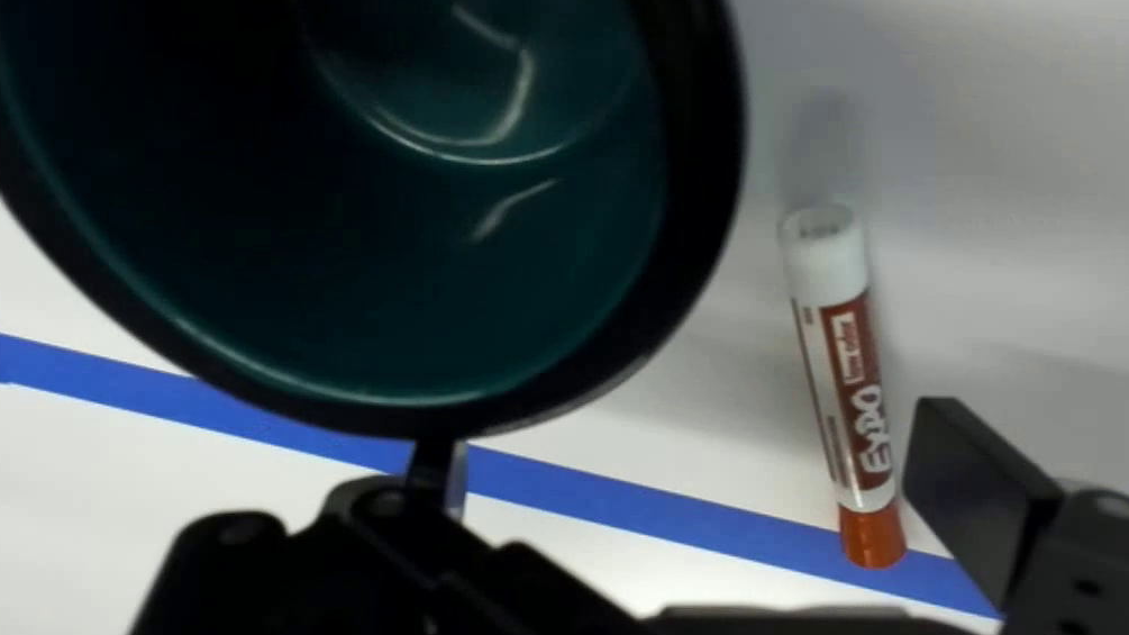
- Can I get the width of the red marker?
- 16 millimeters
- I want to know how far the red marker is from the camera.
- 183 millimeters
